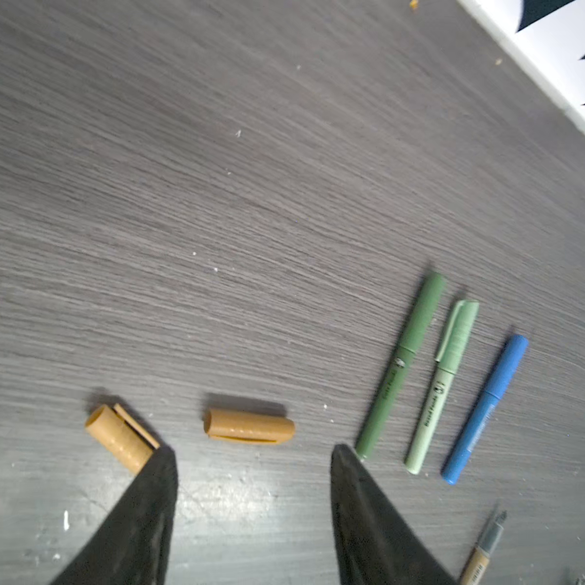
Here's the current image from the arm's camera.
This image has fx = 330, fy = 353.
Q: With +z pointing forward from the camera, does the blue pen cap near (515, 348) have the greater z coordinate compared with the tan pen cap near (229, 425)?
[A] no
[B] yes
A: B
Q: Would choosing the blue pen cap near (515, 348) be an error if the request was for whichever of the blue pen cap near (515, 348) and the tan pen cap near (229, 425) is further right in the image?
[A] yes
[B] no
A: B
Q: Assuming they are the same real size, which would fill more of this camera's frame, the blue pen cap near (515, 348) or the tan pen cap near (229, 425)?
[A] the blue pen cap
[B] the tan pen cap
A: B
Q: If this image were mirrored top-to-bottom, would the tan pen cap near (229, 425) then be to the right or left of the blue pen cap near (515, 348)?
[A] left
[B] right
A: A
